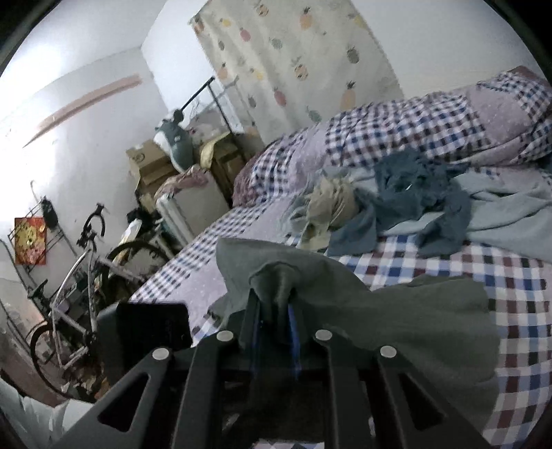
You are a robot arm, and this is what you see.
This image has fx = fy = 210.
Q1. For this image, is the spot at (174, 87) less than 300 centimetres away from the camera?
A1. yes

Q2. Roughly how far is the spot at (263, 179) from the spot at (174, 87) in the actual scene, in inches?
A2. 70.0 inches

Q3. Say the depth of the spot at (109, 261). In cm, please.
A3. 118.5 centimetres

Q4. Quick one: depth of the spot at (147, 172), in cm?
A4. 146.4 centimetres

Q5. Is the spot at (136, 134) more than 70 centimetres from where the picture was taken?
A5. yes

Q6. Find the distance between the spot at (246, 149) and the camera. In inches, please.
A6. 62.2 inches

